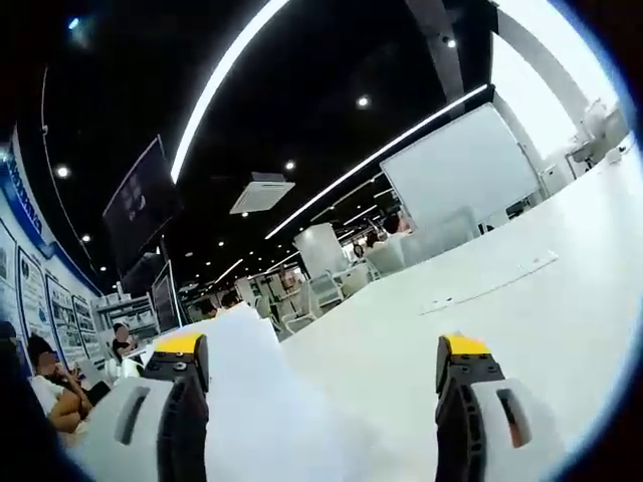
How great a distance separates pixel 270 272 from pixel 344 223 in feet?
7.610

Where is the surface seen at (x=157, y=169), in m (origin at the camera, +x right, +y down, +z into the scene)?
(-0.600, -0.273, 0.562)

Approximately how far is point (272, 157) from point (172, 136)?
167.4cm

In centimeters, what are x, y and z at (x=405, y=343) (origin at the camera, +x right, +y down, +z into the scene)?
(13.0, 15.6, 28.5)

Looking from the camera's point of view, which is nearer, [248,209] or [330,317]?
[330,317]

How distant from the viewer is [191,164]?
2.414m

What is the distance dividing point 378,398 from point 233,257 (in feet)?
18.191

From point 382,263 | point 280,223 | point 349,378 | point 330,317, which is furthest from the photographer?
point 280,223

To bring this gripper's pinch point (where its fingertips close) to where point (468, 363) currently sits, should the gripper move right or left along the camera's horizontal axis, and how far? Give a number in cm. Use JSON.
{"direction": "right", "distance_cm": 4.7}

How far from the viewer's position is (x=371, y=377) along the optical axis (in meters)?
0.238

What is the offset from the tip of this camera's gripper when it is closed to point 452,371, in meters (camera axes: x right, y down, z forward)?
(0.039, -0.006, -0.068)

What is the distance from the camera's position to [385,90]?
2513 millimetres

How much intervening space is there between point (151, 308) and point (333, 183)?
16.362 ft

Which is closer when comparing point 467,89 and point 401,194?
point 401,194

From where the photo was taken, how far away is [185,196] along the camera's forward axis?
2898mm

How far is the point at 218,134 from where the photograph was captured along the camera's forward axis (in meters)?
2.222

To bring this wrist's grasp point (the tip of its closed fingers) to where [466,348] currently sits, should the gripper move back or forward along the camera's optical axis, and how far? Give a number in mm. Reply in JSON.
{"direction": "back", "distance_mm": 59}

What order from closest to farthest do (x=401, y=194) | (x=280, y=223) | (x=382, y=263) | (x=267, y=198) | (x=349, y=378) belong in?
(x=349, y=378) → (x=401, y=194) → (x=382, y=263) → (x=267, y=198) → (x=280, y=223)

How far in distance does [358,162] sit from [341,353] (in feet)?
14.487

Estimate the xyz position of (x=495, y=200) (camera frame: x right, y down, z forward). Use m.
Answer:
(0.974, -0.244, 0.870)

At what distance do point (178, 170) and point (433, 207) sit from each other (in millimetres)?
2490

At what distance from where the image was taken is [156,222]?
0.599 meters

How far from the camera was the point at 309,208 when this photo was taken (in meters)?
5.214

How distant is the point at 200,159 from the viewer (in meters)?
2.435

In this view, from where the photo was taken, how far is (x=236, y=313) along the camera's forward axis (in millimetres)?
284

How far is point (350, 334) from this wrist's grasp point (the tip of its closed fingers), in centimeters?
36.4
